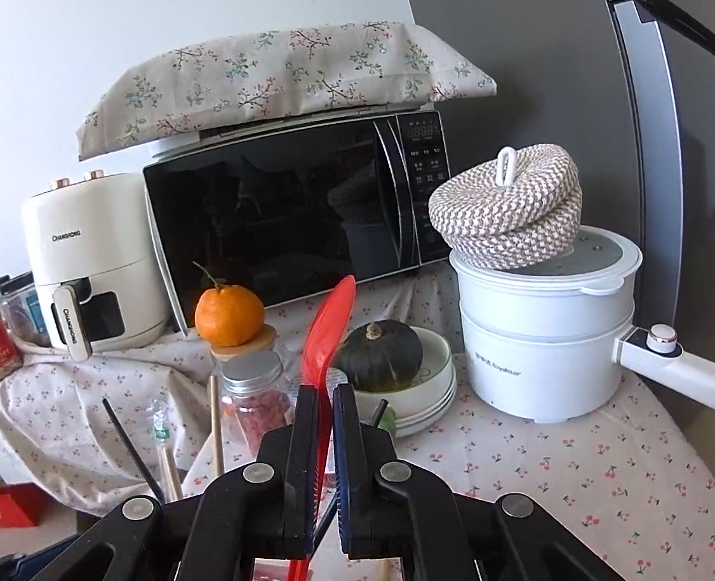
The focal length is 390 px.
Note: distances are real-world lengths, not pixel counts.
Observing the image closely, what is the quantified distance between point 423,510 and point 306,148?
1.678ft

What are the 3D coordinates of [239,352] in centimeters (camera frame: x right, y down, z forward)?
(-13.3, 7.0, 42.5)

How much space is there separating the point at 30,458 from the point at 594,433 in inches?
33.53

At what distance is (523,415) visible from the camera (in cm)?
40.2

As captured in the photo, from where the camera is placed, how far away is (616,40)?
363mm

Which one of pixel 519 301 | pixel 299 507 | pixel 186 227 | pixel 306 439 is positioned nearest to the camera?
pixel 299 507

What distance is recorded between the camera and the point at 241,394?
33.5 centimetres

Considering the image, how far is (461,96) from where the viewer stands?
1.704 feet

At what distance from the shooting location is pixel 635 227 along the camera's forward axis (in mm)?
455

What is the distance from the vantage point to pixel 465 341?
1.512 feet

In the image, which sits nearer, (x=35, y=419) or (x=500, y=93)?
(x=35, y=419)

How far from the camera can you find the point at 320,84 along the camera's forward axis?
18.90 inches

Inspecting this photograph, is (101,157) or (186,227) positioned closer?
(186,227)

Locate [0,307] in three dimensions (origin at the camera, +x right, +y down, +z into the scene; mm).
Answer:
(-661, 28, 503)

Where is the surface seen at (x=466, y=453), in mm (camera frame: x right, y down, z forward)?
(121, 176, 388)

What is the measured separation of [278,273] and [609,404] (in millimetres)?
482

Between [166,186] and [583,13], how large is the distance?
644 mm

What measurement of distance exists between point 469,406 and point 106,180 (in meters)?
0.61

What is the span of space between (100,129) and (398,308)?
0.53 metres

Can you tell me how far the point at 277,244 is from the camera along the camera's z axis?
0.54 metres

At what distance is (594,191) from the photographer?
0.51 m

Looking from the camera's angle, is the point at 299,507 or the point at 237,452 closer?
the point at 299,507

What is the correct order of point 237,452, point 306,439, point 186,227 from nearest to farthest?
1. point 306,439
2. point 237,452
3. point 186,227
